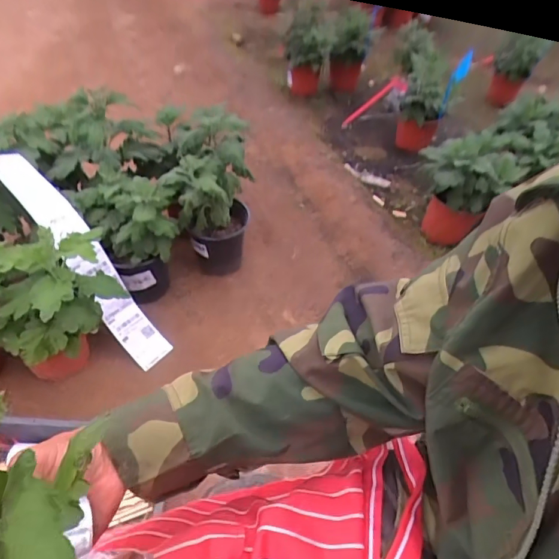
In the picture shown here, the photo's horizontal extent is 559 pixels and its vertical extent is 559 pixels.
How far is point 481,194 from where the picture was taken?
105.1 cm

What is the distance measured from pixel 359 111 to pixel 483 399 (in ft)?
4.899

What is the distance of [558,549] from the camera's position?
219 mm

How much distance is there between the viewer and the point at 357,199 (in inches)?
50.76

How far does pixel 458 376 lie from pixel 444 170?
0.848 metres

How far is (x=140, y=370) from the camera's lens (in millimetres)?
948

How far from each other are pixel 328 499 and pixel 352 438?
0.059 metres

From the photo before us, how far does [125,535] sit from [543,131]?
50.33 inches

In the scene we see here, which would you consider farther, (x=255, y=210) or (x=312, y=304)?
(x=255, y=210)

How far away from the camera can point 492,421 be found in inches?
11.86

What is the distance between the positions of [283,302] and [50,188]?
22.97 inches

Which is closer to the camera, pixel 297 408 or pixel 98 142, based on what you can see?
pixel 297 408

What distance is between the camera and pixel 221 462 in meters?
0.383

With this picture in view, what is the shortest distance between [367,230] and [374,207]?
0.452 ft

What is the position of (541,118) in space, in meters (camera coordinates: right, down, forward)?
(0.694, -0.428, 1.170)

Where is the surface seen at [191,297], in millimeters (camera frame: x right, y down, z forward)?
(-213, 43, 1073)

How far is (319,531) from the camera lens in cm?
38.1

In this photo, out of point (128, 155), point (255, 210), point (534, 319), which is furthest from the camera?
point (255, 210)

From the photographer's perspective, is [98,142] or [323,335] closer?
[323,335]

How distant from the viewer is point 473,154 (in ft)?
3.355

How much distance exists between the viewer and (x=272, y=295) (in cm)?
112.2

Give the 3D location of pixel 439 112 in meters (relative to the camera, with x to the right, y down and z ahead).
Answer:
(0.492, -0.512, 1.357)

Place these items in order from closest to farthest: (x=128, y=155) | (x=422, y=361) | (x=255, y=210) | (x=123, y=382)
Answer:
(x=422, y=361)
(x=123, y=382)
(x=128, y=155)
(x=255, y=210)
